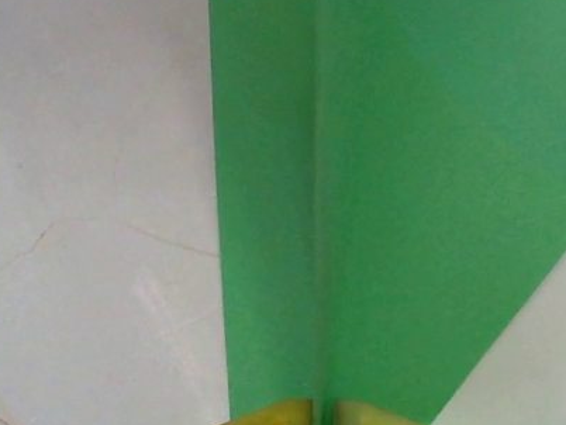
Prompt: Is the point at column 234, row 6 in excess of 53 mm from the lens? Reply YES or NO.
Response: YES.

Prompt: Distance of the point at column 449, row 303 from the lens (mm)?
Response: Approximately 96 mm.

Prompt: In the actual world, the point at column 151, row 320 is how far from the point at column 482, row 90 (mm)?
Response: Approximately 81 mm.

Prompt: Which is nearer to us in this shot, the point at column 197, row 379 or the point at column 3, row 162?
Response: The point at column 197, row 379.

Prompt: Range to the point at column 151, row 320 (mm)?
Response: Approximately 117 mm.

Prompt: How far from the camera would you say the point at column 482, row 90 is (mm)?
Response: Approximately 104 mm.

Prompt: Length of the straight line joining the point at column 365, row 0 and the point at column 449, row 303 (mm)?
Response: Approximately 66 mm.

Prompt: If you stretched a string from the point at column 3, row 162 straight to the point at column 234, row 6, how long would it be (mm)?
Response: Approximately 71 mm.

